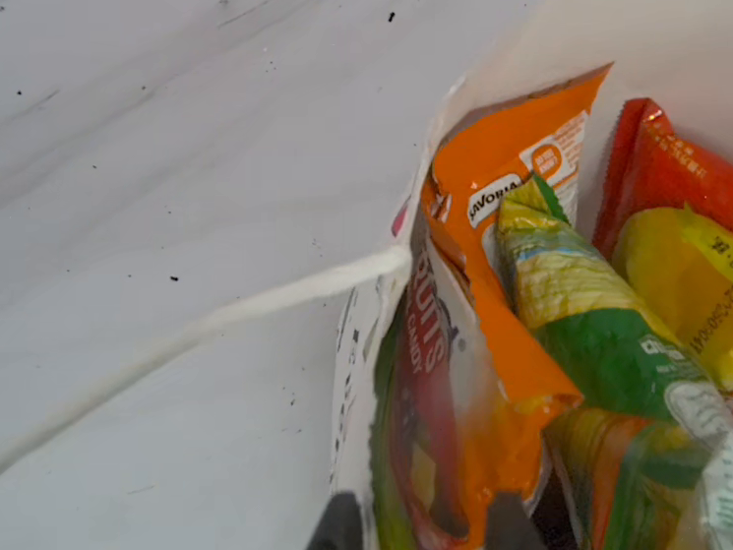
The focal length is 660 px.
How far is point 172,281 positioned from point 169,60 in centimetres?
13.9

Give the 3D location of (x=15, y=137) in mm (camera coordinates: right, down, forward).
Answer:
(-206, -79, 404)

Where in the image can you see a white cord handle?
[105,389]

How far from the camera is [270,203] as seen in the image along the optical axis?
1.316 feet

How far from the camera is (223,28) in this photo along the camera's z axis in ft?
1.42

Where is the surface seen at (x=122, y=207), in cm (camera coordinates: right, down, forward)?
(-13.9, -4.0, 39.6)

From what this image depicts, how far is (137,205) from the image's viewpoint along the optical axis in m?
0.40

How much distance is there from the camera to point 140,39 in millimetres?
428

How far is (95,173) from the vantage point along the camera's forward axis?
40.0 centimetres

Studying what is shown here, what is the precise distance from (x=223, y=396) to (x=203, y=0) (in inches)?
9.66

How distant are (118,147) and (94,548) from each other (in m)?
0.20

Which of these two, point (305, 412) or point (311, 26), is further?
point (311, 26)

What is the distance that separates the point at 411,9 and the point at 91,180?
233mm

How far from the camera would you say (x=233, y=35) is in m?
0.43

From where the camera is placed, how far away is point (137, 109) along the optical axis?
41.3 centimetres

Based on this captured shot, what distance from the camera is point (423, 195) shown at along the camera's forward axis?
128 mm

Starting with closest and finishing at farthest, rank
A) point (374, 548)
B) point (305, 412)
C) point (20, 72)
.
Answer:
1. point (374, 548)
2. point (305, 412)
3. point (20, 72)
